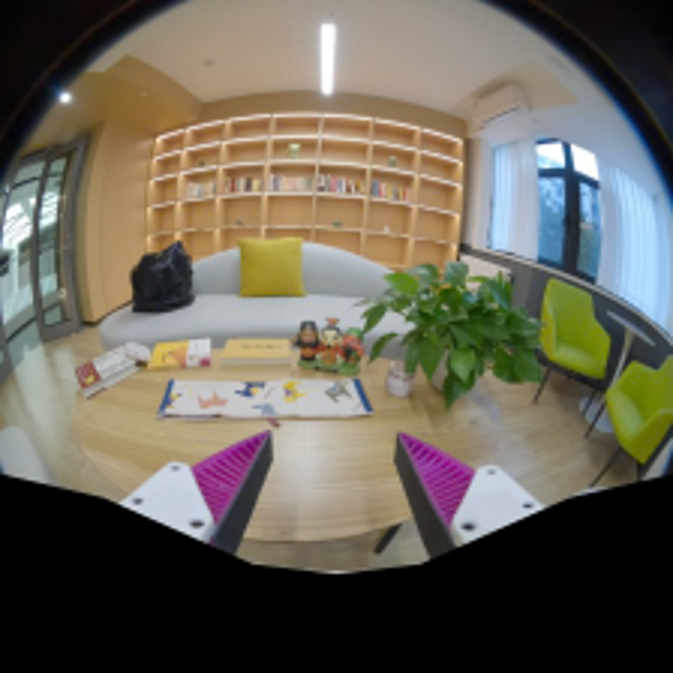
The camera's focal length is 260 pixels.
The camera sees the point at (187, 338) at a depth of 3 ft.
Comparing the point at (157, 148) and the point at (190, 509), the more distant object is the point at (157, 148).
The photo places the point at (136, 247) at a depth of 7 ft.
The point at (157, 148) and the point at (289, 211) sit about 6 ft from each other.
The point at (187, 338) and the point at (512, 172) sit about 11 ft from each other.
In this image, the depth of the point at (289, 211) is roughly 9 ft.
